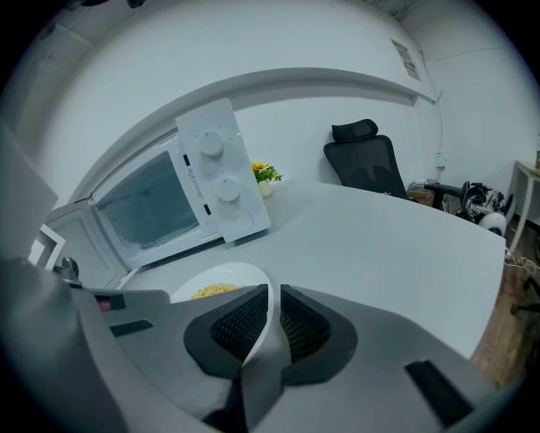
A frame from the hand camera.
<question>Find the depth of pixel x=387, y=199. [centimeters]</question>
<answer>23cm</answer>
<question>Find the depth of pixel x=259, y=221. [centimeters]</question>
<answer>24cm</answer>
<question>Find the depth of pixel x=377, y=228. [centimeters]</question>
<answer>17cm</answer>
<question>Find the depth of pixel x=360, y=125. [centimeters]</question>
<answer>73cm</answer>
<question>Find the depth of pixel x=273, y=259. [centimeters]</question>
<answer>19cm</answer>
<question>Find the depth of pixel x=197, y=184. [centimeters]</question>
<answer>20cm</answer>
